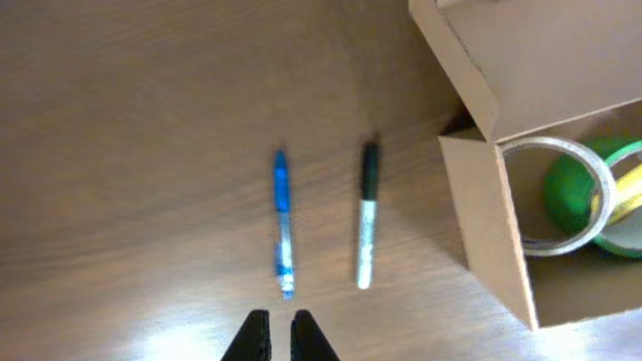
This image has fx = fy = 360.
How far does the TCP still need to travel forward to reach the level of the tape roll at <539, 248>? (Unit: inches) Roughly 6.2 inches
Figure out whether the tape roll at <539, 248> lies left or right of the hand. Right
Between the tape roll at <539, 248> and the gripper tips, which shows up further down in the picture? The gripper tips
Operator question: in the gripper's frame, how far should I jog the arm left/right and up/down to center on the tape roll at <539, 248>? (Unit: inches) Right: 7.6 inches; down: 3.1 inches
